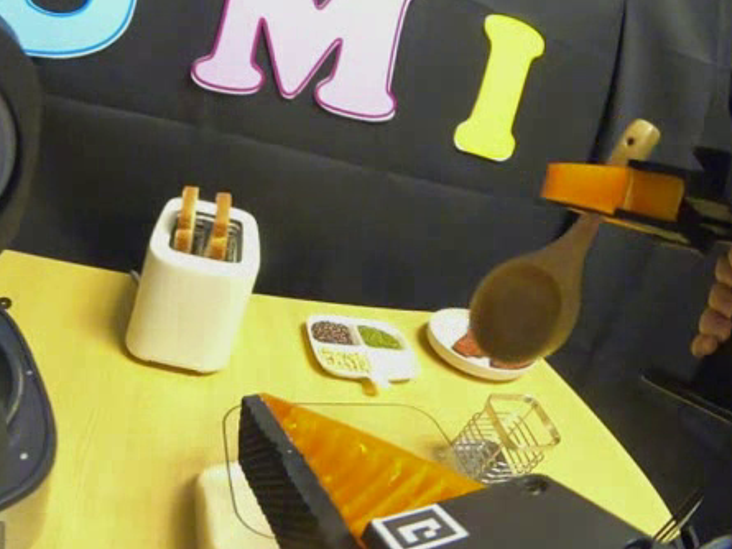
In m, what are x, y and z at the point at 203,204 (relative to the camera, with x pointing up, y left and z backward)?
(0.103, 0.212, -0.655)

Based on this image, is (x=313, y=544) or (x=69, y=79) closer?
(x=313, y=544)

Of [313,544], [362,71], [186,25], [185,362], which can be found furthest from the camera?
[362,71]

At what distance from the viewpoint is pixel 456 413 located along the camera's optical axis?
701 mm

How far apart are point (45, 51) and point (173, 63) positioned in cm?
19.7

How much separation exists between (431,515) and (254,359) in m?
0.602

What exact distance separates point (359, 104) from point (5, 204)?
619 mm

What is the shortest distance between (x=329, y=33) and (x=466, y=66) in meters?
0.252

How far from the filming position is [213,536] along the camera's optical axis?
346 mm

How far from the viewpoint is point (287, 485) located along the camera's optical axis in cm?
11.4

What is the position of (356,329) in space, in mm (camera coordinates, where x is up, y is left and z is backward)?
(-92, 11, -795)

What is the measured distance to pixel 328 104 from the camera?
78.8 cm

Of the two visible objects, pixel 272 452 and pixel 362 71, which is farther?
pixel 362 71

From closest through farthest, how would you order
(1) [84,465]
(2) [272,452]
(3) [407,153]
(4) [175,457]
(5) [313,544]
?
(5) [313,544] → (2) [272,452] → (1) [84,465] → (4) [175,457] → (3) [407,153]

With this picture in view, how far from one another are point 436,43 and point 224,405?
0.691 metres

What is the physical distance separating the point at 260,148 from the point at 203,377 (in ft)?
1.332

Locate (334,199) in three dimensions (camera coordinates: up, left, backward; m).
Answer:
(0.137, 0.051, -0.859)

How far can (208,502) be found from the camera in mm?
381

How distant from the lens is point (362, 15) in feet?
2.467

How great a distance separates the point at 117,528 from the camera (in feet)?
1.173

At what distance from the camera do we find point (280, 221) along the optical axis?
840mm

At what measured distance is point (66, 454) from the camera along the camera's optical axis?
402 millimetres
